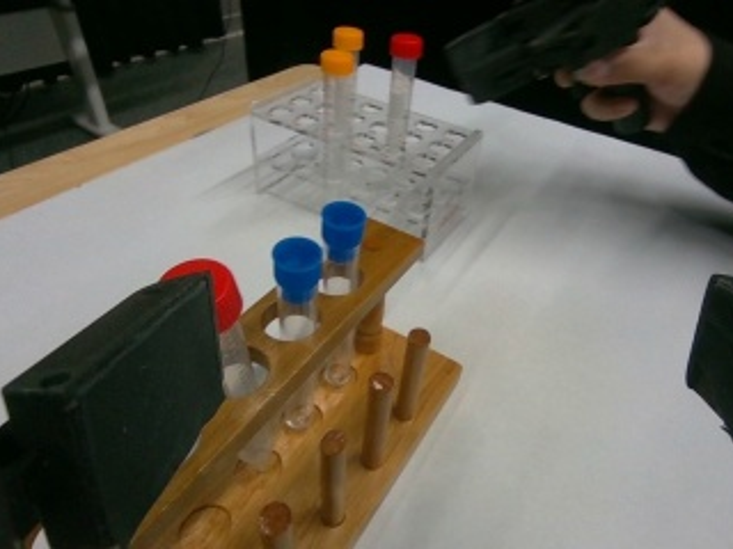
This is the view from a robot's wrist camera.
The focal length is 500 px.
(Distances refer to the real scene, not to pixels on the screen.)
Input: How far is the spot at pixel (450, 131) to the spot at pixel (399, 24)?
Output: roughly 1008 millimeters
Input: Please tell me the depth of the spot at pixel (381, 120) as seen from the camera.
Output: roughly 372 millimeters
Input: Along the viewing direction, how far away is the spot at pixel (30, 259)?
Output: roughly 343 millimeters
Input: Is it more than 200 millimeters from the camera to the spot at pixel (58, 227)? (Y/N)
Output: Y
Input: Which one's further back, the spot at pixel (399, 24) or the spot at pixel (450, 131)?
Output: the spot at pixel (399, 24)
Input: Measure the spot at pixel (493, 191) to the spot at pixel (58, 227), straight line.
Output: roughly 340 millimeters
